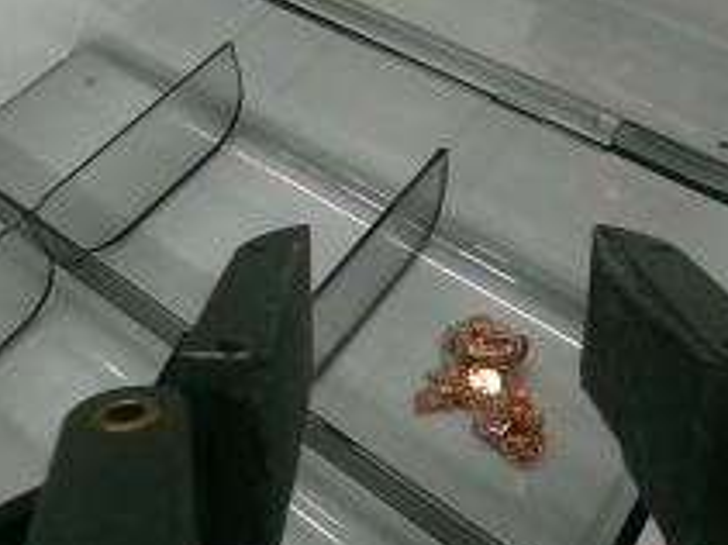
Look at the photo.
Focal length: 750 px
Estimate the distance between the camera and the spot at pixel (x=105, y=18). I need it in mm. 200
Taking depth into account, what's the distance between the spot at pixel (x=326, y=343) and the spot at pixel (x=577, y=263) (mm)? 56
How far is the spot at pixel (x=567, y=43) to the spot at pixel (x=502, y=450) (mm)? 114
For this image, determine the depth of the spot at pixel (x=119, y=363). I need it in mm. 154
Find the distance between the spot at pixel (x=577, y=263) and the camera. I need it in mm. 157
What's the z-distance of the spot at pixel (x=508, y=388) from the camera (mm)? 145
